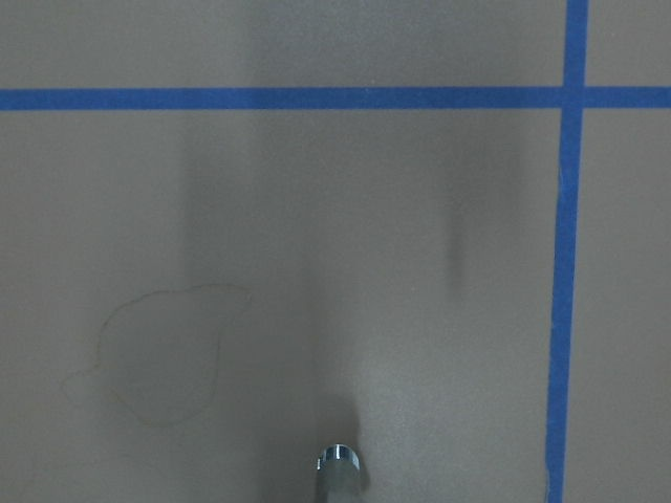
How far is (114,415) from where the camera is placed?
0.248m

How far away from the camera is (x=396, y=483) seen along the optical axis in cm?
24.9

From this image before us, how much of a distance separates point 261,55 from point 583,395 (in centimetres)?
22.9

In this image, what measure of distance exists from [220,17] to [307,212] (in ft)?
0.322

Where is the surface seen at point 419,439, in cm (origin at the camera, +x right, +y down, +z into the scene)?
(4.3, 9.7, 24.6)

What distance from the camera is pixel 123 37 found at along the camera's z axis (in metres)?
0.225

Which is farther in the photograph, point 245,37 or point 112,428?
point 112,428

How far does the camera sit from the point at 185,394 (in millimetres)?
246

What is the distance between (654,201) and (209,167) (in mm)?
214

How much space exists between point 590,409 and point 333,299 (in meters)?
0.141

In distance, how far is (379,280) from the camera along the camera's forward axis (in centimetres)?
23.7

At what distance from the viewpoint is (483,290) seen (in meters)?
0.237

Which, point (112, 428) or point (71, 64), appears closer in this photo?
point (71, 64)

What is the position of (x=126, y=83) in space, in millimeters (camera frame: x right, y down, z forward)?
(-99, -78, 227)

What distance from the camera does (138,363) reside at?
9.61 inches

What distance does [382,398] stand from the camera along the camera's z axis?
0.800 ft

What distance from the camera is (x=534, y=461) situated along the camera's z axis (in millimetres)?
247

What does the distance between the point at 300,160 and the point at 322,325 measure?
0.266 feet

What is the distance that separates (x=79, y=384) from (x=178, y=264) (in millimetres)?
82

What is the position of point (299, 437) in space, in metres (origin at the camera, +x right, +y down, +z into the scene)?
(-0.019, 0.096, 0.247)
